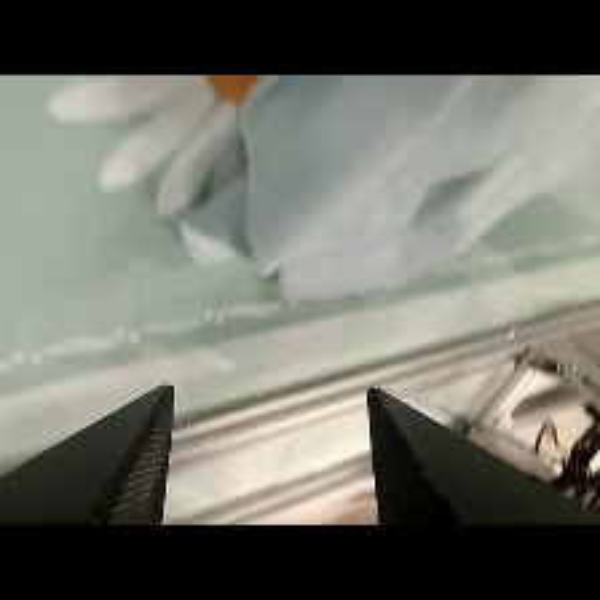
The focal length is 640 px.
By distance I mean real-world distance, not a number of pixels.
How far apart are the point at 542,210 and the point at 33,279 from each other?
245 mm

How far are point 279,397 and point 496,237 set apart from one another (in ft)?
0.448

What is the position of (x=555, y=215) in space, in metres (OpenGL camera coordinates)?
(0.143, 0.049, -0.333)

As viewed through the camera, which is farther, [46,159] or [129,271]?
[129,271]

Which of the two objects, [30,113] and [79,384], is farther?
[79,384]

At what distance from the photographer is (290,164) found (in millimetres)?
168

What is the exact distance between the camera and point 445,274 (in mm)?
325

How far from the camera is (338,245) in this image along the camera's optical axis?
0.263 meters

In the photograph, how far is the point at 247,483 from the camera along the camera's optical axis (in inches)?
15.67

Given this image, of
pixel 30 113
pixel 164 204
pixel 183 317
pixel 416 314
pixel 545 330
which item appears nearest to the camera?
pixel 30 113

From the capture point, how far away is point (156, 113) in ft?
0.599

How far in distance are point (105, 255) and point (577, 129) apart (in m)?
0.207

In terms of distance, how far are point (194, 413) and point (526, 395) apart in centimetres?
32.1

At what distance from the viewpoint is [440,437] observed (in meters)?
0.094

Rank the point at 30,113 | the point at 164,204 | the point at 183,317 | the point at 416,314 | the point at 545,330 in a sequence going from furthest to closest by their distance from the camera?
the point at 545,330
the point at 416,314
the point at 183,317
the point at 164,204
the point at 30,113

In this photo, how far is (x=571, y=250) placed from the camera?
1.227ft

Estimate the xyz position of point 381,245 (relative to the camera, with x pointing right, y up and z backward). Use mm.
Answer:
(43, 28, -274)

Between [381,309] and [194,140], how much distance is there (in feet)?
0.510

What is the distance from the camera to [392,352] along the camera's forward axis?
361 millimetres

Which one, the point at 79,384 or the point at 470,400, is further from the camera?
the point at 470,400

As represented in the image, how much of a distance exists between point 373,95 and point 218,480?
0.893 feet

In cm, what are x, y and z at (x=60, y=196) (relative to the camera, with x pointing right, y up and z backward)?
(-6.4, 3.3, -18.7)

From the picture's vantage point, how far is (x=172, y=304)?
24.3 centimetres
